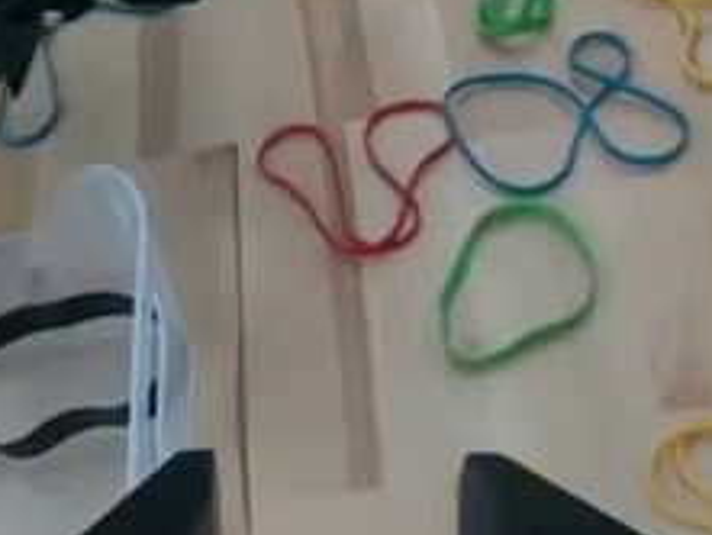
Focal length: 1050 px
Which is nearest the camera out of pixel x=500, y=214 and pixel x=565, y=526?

Pixel x=565, y=526, it seems.

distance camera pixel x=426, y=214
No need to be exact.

It's roughly 387 millimeters from the lens.

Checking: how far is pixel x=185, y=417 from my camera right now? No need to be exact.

353 millimeters or so.

